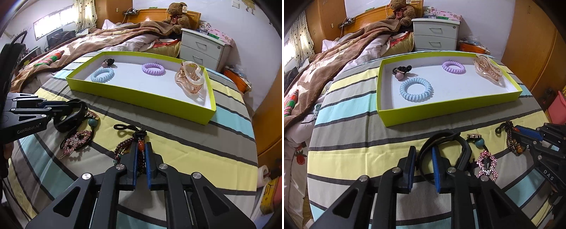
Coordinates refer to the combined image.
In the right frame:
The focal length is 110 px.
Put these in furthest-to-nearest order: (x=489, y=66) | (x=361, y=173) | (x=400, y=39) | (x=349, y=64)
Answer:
(x=400, y=39)
(x=349, y=64)
(x=489, y=66)
(x=361, y=173)

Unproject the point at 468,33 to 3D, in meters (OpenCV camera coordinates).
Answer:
(0.519, -1.022, 0.865)

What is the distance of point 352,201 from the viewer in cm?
4.5

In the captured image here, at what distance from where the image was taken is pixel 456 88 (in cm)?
18.4

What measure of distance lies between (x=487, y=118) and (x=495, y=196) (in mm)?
131

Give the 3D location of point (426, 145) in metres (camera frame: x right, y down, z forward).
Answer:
(0.003, 0.029, 0.127)

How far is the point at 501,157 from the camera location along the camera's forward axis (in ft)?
0.387

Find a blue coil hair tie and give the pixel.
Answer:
[415, 90]

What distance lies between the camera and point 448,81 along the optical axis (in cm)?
19.5

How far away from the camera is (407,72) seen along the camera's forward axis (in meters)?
0.211

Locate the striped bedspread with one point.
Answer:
(354, 141)

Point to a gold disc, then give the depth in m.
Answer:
[474,136], 0.126 m

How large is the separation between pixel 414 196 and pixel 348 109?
6.88 inches

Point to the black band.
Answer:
(460, 142)

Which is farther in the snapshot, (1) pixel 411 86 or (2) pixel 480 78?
(2) pixel 480 78

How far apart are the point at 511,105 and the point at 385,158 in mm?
250

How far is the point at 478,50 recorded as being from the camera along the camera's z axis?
865 millimetres

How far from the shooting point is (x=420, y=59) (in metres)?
0.214

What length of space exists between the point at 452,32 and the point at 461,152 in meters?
0.940

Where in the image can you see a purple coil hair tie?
(454, 67)

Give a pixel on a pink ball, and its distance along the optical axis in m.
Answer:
(400, 76), 0.188 m

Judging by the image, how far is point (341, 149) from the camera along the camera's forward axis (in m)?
0.122

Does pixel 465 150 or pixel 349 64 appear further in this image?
pixel 349 64
